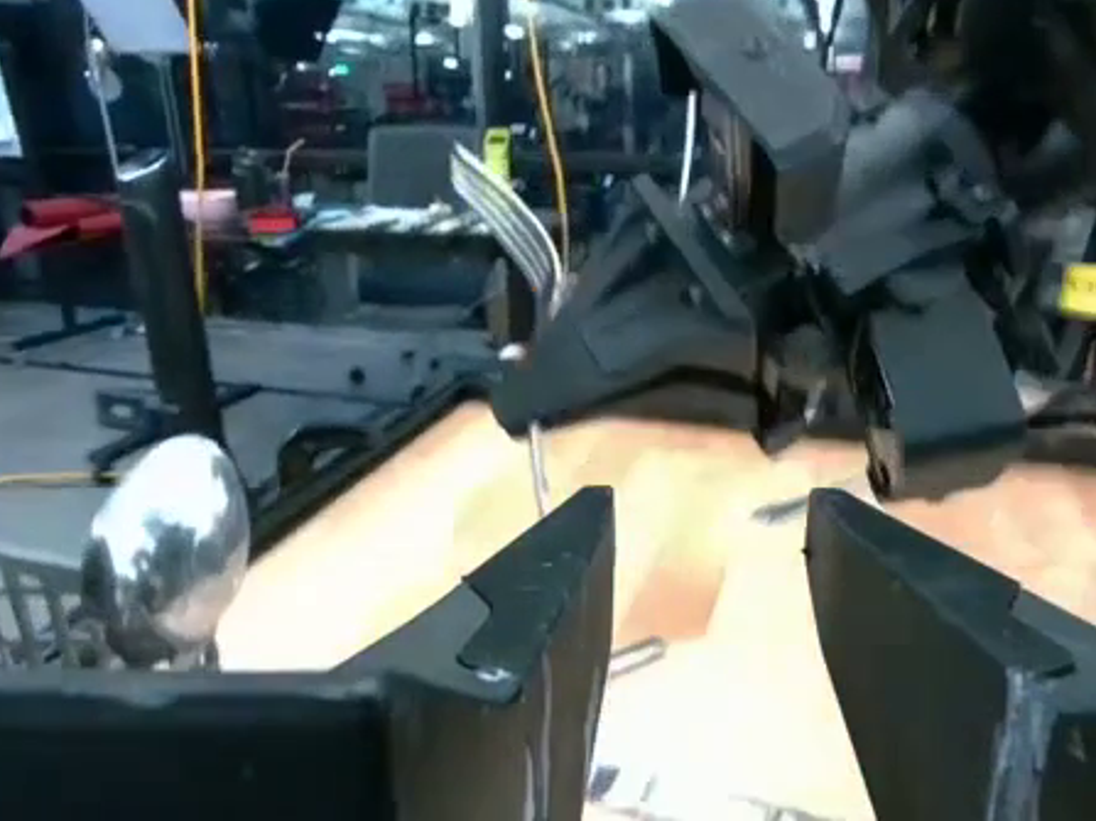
<question>Estimate depth: the silver utensil at (165, 552). Report lengths in inches. Reply in plain English.</question>
<answer>Roughly 8.2 in.</answer>
<question>Width of the silver utensil at (165, 552) please. Report lengths in inches. Reply in plain English.</question>
<answer>Somewhere near 1.6 in.</answer>
<question>The silver utensil at (165, 552) — how long is it, in inches? Reply in plain English.</question>
<answer>Roughly 2.4 in at its longest.</answer>
